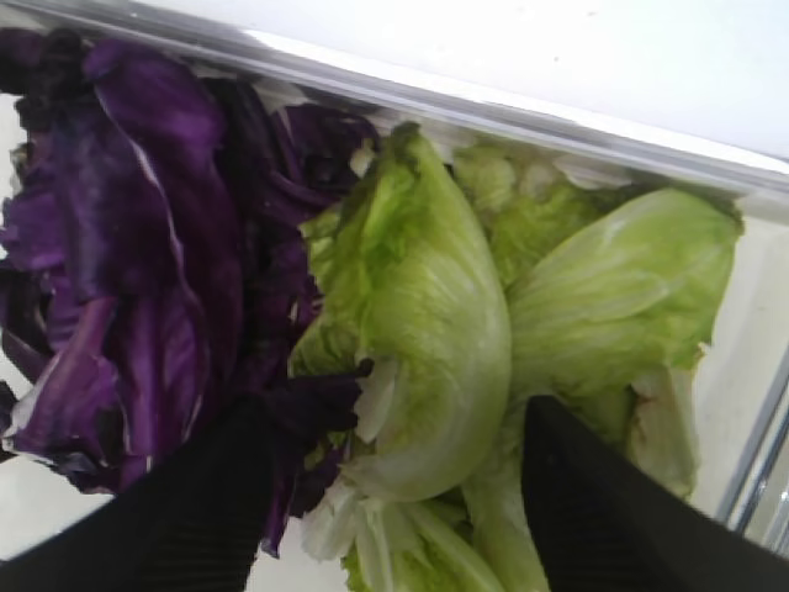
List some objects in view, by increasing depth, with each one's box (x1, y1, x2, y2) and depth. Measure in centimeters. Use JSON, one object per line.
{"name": "green lettuce leaf", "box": [508, 189, 742, 400], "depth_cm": 12.0}
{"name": "green lettuce leaf", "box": [291, 125, 512, 501], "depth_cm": 12.6}
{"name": "green lettuce leaf", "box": [628, 368, 699, 498], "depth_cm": 13.0}
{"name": "green lettuce leaf", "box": [558, 387, 637, 451], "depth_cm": 13.5}
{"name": "green lettuce leaf", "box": [454, 141, 634, 287], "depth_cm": 13.8}
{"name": "green lettuce leaf", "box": [344, 500, 504, 592], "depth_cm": 15.1}
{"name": "clear plastic container", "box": [0, 0, 789, 592], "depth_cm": 15.8}
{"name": "green lettuce leaf", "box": [302, 476, 364, 561], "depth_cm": 16.7}

